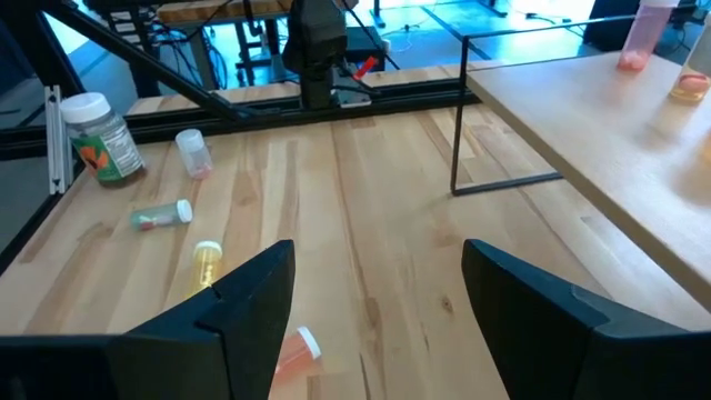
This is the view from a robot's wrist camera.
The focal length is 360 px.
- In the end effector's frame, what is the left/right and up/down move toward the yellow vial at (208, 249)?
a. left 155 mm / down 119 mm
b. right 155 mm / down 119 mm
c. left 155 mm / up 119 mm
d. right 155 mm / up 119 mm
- a
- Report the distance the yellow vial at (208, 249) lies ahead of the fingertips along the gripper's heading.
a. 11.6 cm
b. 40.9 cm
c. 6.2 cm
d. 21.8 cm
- d
